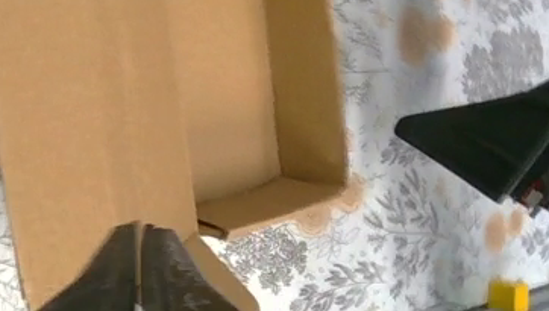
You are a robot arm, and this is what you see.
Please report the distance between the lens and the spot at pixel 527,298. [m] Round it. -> 0.65 meters.
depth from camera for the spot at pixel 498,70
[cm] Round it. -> 65 centimeters.
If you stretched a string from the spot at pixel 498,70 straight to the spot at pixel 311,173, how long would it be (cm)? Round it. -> 30 centimeters.
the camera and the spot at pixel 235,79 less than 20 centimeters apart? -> No.
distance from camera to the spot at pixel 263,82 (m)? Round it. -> 0.42 meters.
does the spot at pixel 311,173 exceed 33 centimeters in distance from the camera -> Yes.
